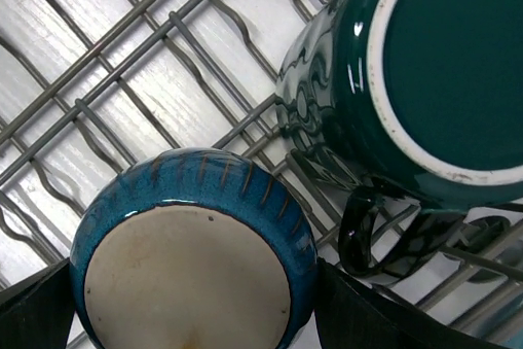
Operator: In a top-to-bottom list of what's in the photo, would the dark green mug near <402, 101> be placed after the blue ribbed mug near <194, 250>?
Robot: No
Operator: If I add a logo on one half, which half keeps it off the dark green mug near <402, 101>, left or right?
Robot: Left
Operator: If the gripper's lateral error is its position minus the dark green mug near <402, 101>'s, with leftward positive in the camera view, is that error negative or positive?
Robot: Positive
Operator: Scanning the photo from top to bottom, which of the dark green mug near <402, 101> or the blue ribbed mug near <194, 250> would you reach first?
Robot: The dark green mug
